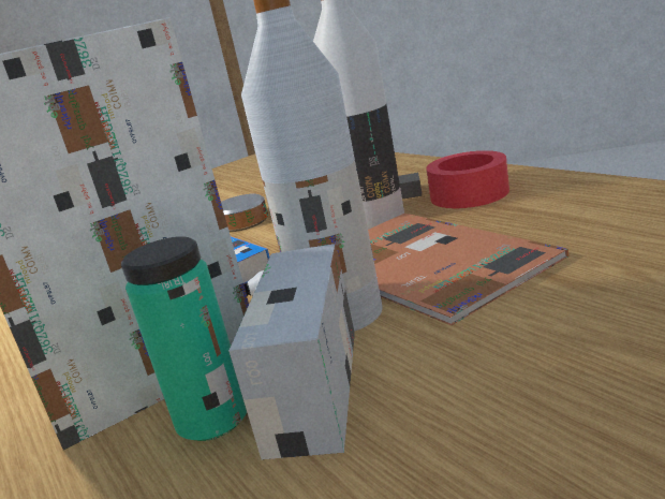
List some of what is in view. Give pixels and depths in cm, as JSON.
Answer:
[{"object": "jar", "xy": [185, 337], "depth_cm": 43.7}, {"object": "bottle", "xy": [307, 150], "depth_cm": 52.4}, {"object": "box", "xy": [78, 202], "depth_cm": 46.7}]

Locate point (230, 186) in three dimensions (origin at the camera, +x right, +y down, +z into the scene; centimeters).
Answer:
(-20.5, -12.7, 122.3)

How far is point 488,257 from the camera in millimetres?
663

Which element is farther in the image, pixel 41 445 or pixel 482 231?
pixel 482 231

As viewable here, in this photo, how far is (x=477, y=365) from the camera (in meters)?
0.502

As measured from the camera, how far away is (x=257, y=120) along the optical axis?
1.726ft

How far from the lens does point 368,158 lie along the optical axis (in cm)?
80.2

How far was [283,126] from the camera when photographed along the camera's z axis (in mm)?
517

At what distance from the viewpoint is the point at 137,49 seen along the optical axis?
1.540 feet

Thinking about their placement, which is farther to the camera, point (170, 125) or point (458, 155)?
point (458, 155)

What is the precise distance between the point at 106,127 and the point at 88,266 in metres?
0.111

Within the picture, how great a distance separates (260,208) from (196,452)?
53.0 cm

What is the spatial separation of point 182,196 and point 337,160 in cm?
13.6

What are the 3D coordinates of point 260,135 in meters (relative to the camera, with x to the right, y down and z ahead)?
(-0.063, -0.099, 0.533)

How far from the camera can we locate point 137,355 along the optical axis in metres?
0.519

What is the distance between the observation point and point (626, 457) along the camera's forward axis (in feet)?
1.262

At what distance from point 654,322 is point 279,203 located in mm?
326
